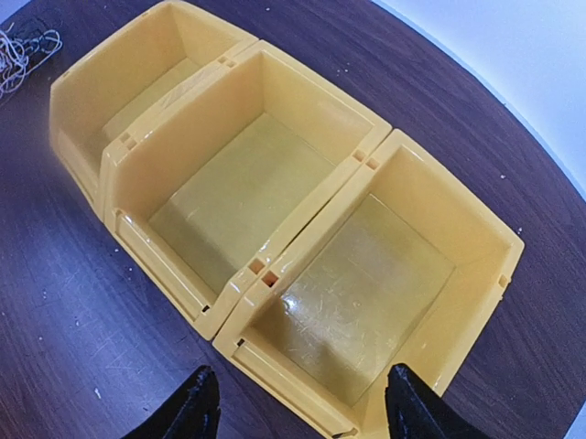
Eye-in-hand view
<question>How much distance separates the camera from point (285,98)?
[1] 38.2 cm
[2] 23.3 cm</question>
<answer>2</answer>
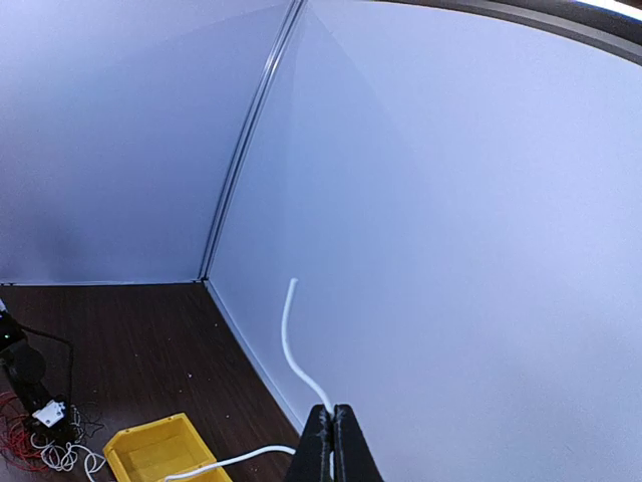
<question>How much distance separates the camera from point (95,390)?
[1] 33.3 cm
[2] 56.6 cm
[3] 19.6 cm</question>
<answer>2</answer>
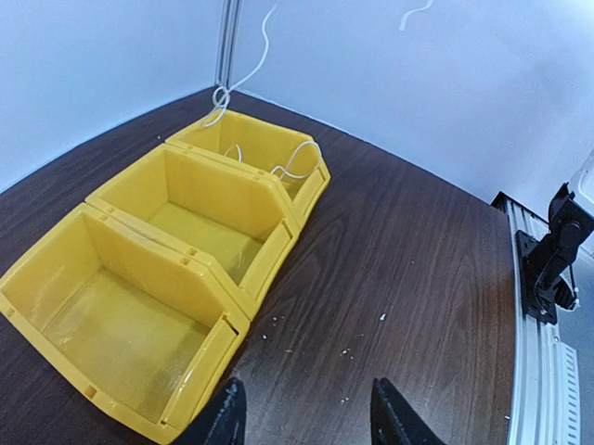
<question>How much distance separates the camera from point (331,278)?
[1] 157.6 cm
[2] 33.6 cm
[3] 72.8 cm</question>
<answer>2</answer>
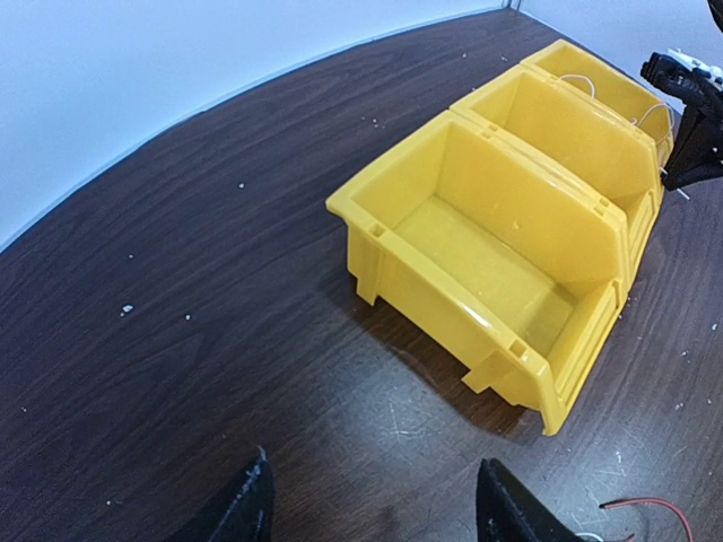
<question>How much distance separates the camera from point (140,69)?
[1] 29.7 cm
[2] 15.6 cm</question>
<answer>1</answer>
